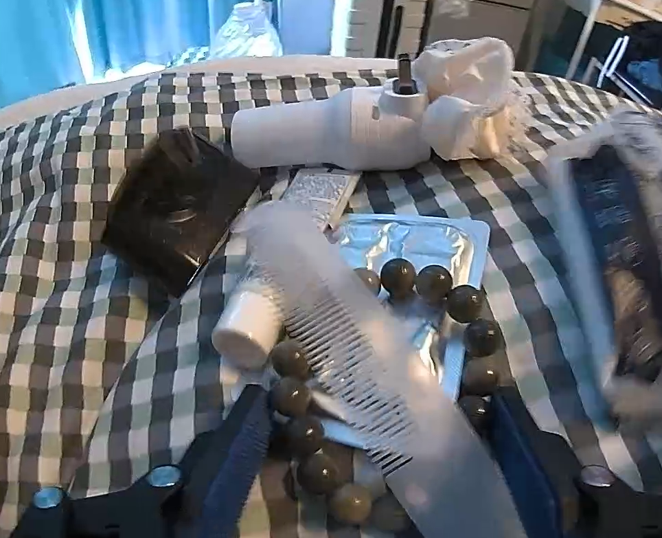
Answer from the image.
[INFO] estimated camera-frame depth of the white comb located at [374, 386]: 122 mm
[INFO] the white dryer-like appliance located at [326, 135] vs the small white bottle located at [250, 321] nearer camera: The small white bottle
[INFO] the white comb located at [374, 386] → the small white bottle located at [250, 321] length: 45 mm
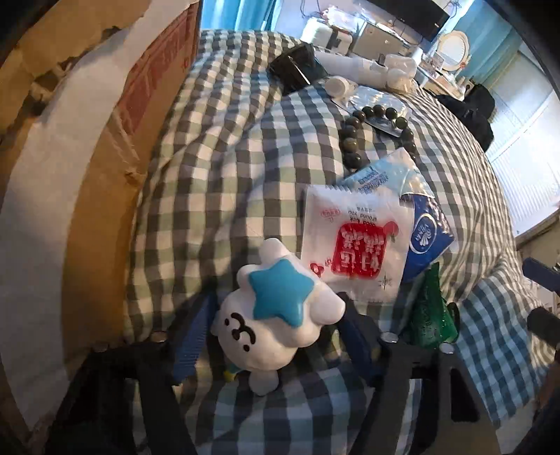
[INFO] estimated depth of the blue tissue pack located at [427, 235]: 118 mm
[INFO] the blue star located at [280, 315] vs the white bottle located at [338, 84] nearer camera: The blue star
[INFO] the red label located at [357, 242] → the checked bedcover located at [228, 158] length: 98 mm
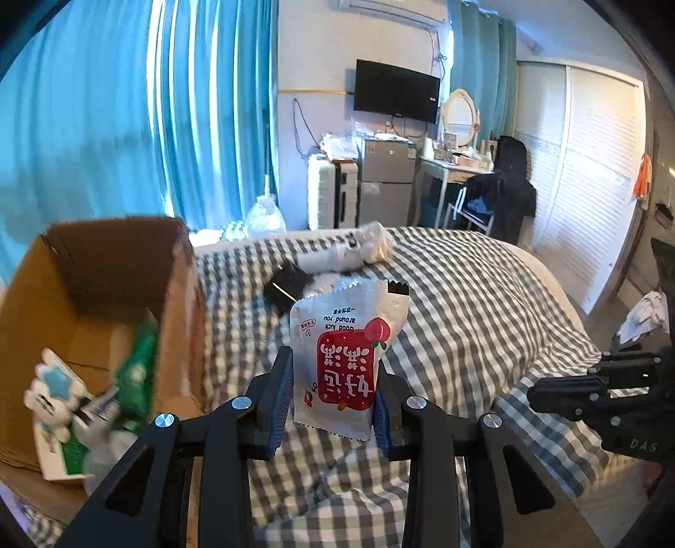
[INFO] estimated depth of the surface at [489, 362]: 273 mm
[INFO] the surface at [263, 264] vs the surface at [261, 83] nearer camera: The surface at [263, 264]
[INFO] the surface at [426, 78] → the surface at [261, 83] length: 1205 mm
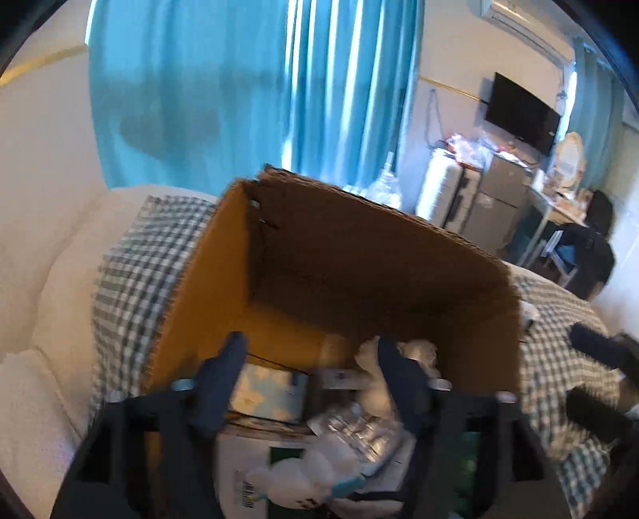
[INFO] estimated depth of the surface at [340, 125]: 1576 mm
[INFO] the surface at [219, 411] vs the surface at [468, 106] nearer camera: The surface at [219, 411]
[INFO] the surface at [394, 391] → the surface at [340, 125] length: 1889 mm
